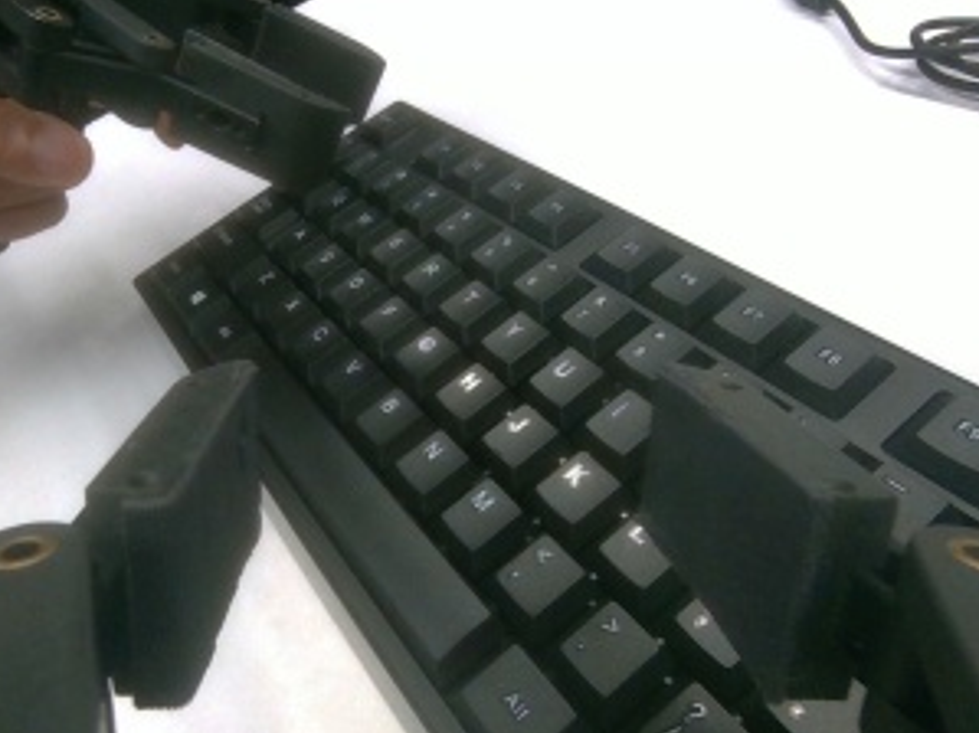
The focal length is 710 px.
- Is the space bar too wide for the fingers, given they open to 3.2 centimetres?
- no
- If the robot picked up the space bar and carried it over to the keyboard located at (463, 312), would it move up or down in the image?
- up
